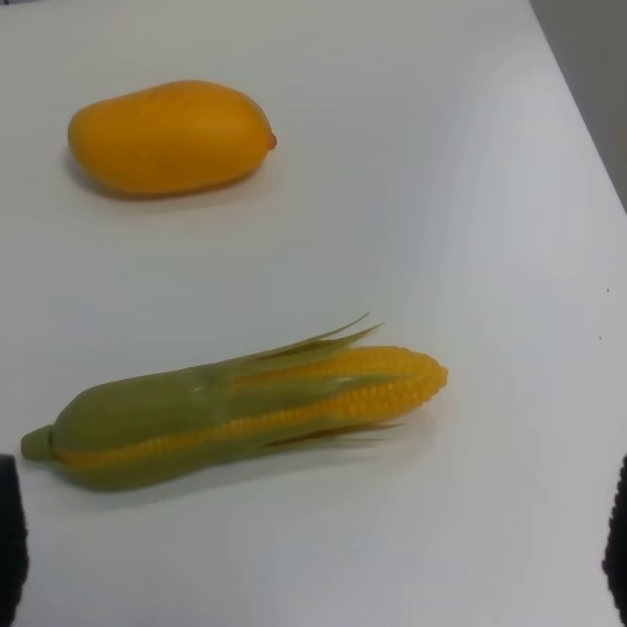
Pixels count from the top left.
sideways offset the corn cob vs gripper
Measure in millimeters. left 32 millimeters
How far to go forward till I'm level with the corn cob? Measure in millimeters. approx. 221 millimeters
How much farther forward along the gripper's pointing direction is the mango than the fingertips? Measure in millimeters. approx. 353 millimeters
Where does the mango sit, left or right, with respect to the gripper? left
